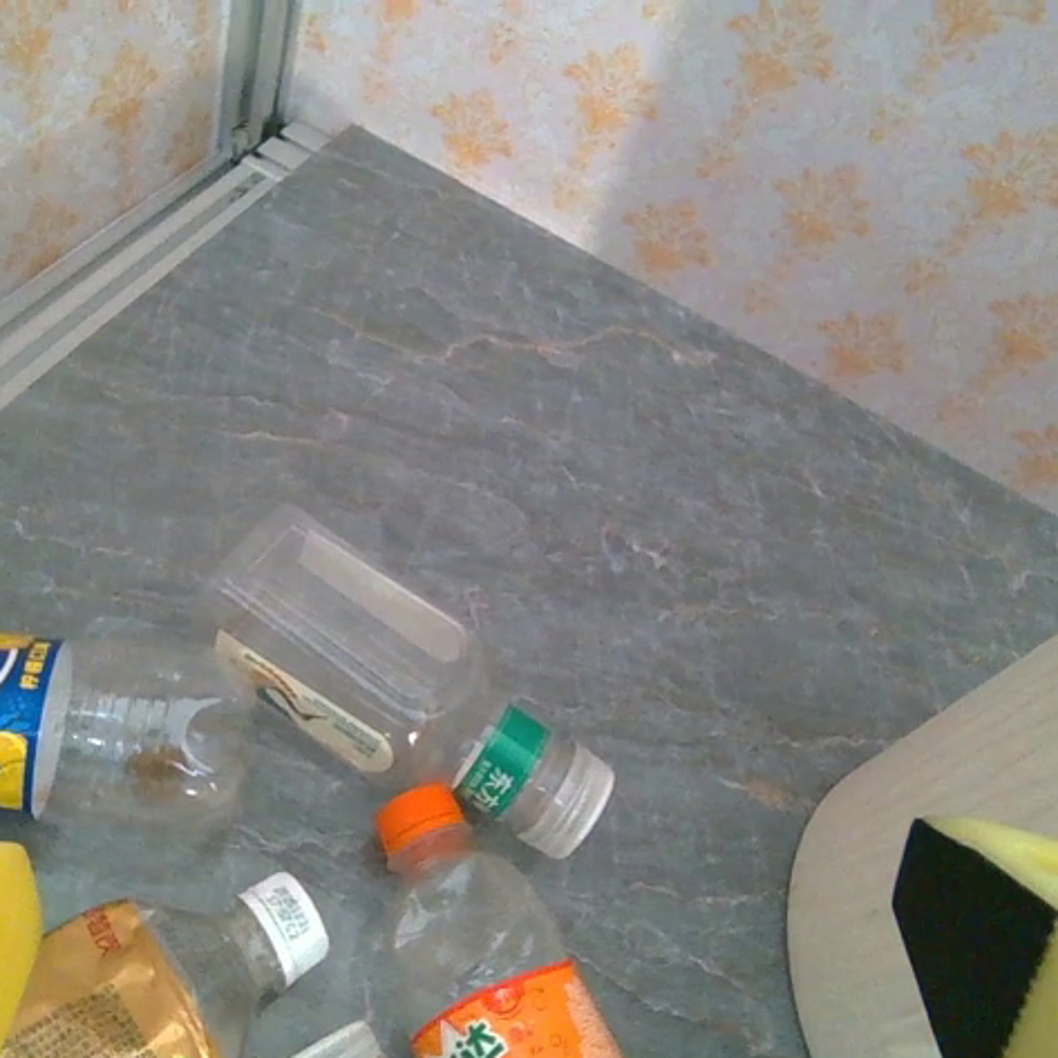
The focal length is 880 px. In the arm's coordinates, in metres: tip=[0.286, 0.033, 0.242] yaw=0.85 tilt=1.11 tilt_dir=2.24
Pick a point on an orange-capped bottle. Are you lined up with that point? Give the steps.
Orange-capped bottle: pixel (495, 996)
Where the gripper would land if it went straight down: (242, 1053)
Gap right in the image ≈ 0.072 m
Gap up in the image ≈ 0.017 m
Image right, in the arm's axes = (cos(yaw), sin(yaw)) = (cos(0.85), sin(0.85)) = (0.660, 0.751)
Image up, in the arm's axes = (-sin(yaw), cos(yaw)) = (-0.751, 0.660)
Move = gap right × image right + gap up × image up = 0.072 × (0.660, 0.751) + 0.017 × (-0.751, 0.660) = (0.035, 0.065) m
New position = tip + move = (0.286, 0.033) + (0.035, 0.065) = (0.321, 0.098) m
Distance to move = √(0.035² + 0.065²) = 0.074 m
Lined up (within 0.02 m)? 0.074 ≥ 0.02, so no
